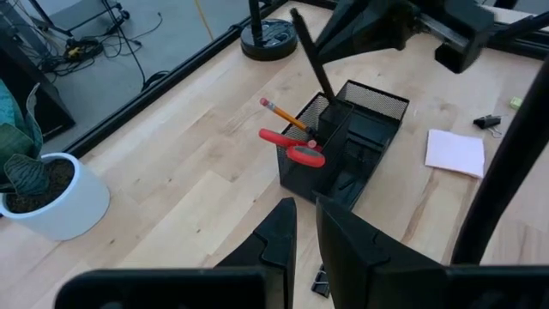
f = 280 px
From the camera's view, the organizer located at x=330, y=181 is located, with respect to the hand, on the right.
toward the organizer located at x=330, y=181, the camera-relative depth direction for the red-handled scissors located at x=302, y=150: farther
